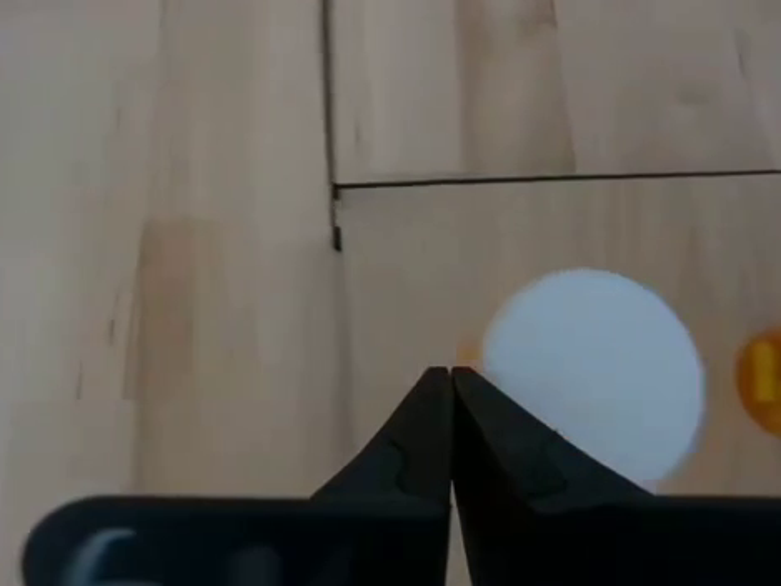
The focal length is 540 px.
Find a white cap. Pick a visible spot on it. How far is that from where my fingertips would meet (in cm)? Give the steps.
Where the fingertips would meet: pixel (456, 398), depth ~ 11.0 cm
White cap: pixel (590, 355), depth ~ 10.3 cm
Forward = object depth - fingertip depth = 10.3 - 11.0 = -0.7 cm
Right of the fingertips ~ 2.5 cm
Down from the fingertips ~ -0.9 cm
Straight-line distance = sqrt(forward**2 + right**2 + down**2) = sqrt((-0.7)**2 + 2.5**2 + (-0.9)**2) = 2.7 cm
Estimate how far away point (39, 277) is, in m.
0.210
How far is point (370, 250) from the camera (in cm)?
18.0
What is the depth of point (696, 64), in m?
0.268
